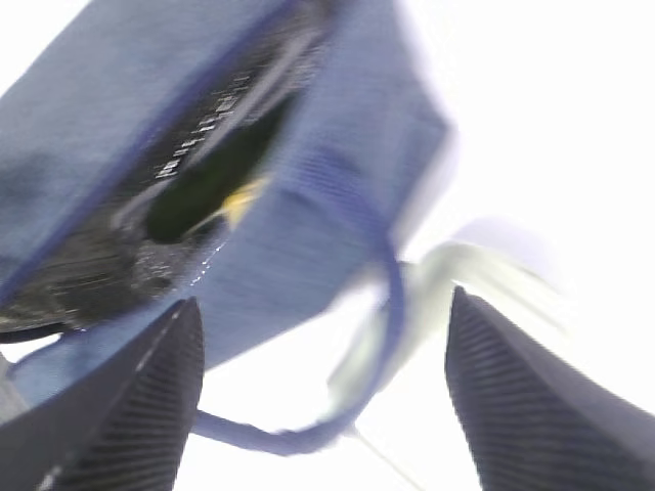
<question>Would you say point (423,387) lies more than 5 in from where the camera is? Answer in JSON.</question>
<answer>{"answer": true}</answer>
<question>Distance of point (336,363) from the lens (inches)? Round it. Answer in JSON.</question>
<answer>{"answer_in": 13}</answer>
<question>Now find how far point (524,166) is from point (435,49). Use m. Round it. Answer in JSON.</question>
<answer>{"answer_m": 0.10}</answer>
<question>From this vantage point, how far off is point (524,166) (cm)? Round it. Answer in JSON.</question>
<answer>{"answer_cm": 32}</answer>
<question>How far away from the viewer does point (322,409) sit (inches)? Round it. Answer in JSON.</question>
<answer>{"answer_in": 13}</answer>
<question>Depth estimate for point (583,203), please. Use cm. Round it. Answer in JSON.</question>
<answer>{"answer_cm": 30}</answer>
